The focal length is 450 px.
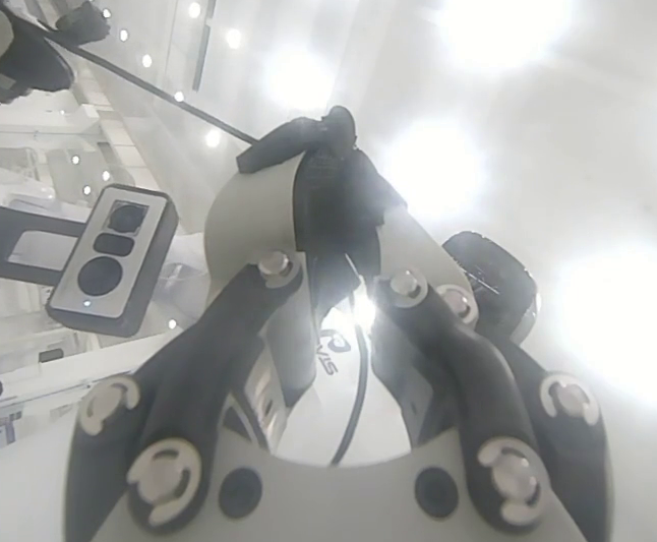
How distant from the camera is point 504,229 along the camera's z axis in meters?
2.842

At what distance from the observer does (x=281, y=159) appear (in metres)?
0.121

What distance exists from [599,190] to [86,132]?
19.261 ft

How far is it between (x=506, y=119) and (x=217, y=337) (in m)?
2.979

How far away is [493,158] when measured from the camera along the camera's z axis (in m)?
2.780

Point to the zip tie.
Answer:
[171, 98]

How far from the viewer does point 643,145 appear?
211.2 cm

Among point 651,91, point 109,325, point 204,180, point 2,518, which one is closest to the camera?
point 109,325

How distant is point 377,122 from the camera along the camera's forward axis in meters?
3.478

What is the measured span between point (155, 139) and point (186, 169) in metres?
0.774

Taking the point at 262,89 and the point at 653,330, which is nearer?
the point at 653,330

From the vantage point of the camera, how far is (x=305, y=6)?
12.887 ft

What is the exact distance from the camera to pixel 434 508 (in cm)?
6.9

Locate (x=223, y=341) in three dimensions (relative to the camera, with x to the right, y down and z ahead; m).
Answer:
(-0.019, 0.011, 0.088)

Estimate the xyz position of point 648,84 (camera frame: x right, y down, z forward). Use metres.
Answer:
(1.571, -0.911, 1.993)

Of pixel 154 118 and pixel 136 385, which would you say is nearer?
pixel 136 385

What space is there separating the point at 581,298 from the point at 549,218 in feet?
1.592

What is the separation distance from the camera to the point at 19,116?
526.3 centimetres
